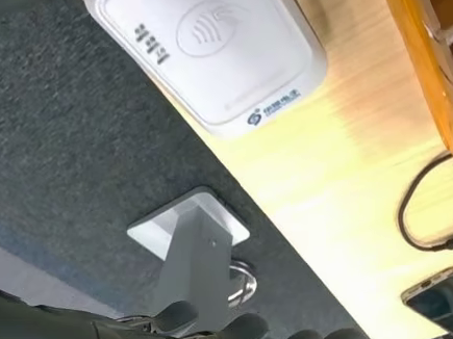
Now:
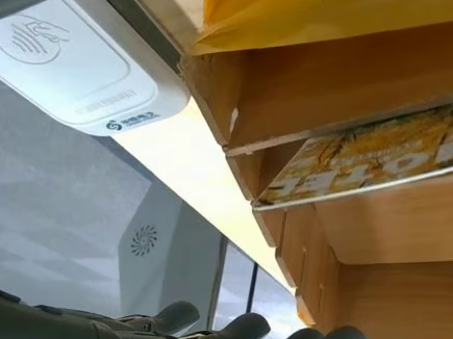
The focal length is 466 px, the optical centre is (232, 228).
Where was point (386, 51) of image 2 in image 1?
out of view
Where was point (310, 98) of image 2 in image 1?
out of view
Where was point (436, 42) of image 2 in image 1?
out of view
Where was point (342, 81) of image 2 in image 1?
out of view
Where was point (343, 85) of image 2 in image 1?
out of view
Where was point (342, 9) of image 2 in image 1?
out of view
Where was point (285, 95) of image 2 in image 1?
out of view
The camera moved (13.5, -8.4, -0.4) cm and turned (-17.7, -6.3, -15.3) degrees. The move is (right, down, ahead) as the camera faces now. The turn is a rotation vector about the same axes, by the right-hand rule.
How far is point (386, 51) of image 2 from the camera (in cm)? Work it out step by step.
Match in image 1: out of view, so can't triangulate
Estimated depth: about 13.7 cm
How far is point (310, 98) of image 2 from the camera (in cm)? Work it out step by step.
Match in image 1: out of view, so can't triangulate
Estimated depth: about 14.6 cm
